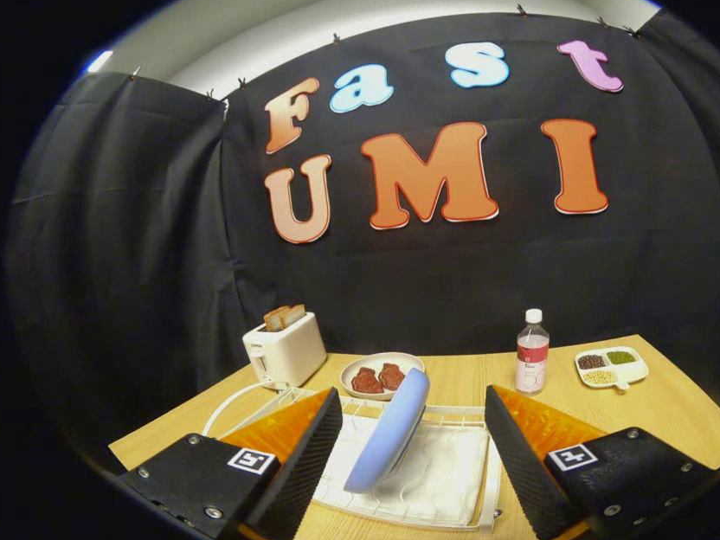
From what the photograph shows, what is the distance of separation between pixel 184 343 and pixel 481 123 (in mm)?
1292

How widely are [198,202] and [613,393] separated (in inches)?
56.04

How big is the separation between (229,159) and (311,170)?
0.471m

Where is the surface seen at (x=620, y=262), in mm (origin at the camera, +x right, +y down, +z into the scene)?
(653, -27, 497)

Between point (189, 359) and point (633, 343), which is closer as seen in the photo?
point (633, 343)

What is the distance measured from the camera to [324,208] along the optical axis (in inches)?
33.22

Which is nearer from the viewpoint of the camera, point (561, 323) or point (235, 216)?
point (561, 323)

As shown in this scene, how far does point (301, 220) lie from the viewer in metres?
0.890

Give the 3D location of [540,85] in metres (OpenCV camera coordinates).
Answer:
(0.467, -0.614, 0.506)

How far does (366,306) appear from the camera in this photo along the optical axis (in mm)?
835

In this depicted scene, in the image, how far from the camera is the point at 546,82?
49.5cm

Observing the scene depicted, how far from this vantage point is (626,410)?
24.7 cm

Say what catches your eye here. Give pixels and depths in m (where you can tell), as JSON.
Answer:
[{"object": "light blue plate", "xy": [391, 433]}, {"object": "white wire dish rack", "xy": [447, 476]}, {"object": "plastic bottle", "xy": [531, 353], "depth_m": 0.390}, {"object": "white toaster", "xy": [284, 351], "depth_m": 0.576}, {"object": "beige plate", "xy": [381, 375], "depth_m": 0.590}]

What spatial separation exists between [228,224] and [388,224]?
0.687m

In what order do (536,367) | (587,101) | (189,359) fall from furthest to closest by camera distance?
1. (189,359)
2. (587,101)
3. (536,367)

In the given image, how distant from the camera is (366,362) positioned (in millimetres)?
667

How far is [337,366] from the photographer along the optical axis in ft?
2.305

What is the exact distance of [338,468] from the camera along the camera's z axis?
318 millimetres
